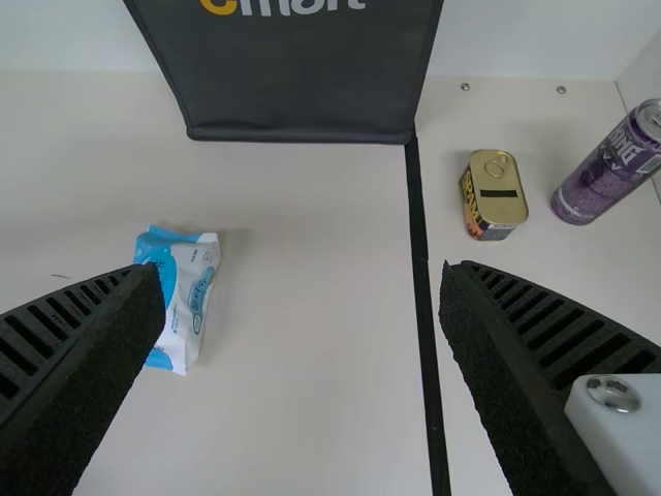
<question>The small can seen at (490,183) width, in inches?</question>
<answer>Maybe 2.5 in.</answer>
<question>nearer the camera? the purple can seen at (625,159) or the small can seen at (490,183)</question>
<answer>The purple can is nearer the lens.</answer>
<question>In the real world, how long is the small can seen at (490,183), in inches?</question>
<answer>It comes to about 4.3 in.</answer>
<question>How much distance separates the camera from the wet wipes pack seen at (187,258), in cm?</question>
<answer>The wet wipes pack seen at (187,258) sits about 41.4 cm away.</answer>
